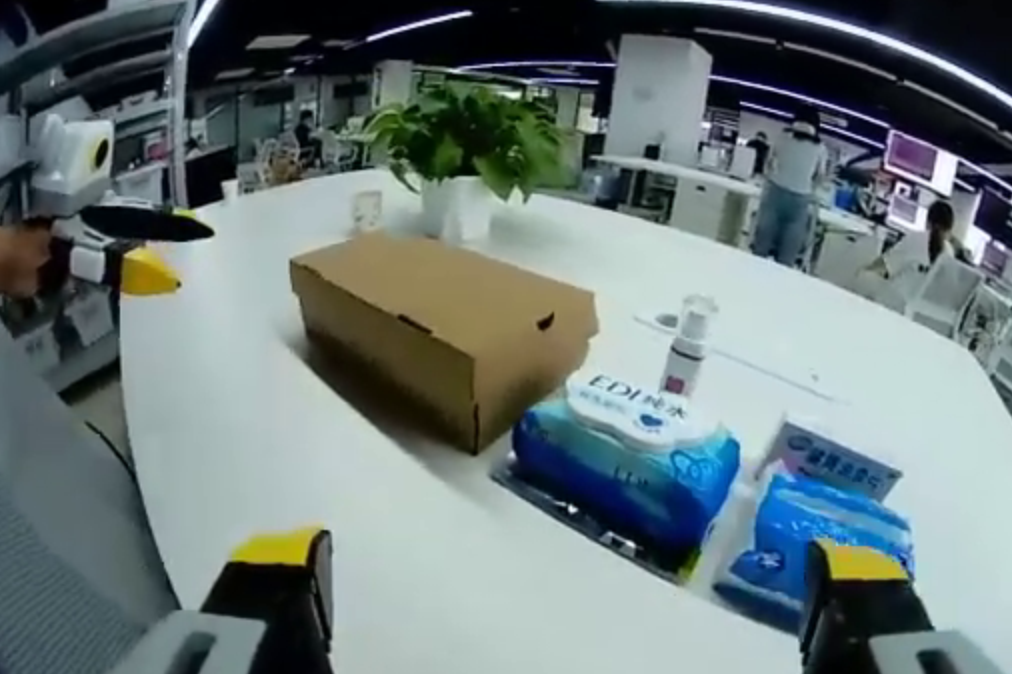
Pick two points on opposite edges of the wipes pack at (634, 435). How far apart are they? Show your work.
Real span: about 9.6 cm
Edges: (591, 514), (659, 392)
Span in the image = sqrt((659 - 591)^2 + (514 - 392)^2) = 140 px
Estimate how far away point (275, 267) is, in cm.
58.4
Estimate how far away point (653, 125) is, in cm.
490.8
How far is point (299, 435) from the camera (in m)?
0.290
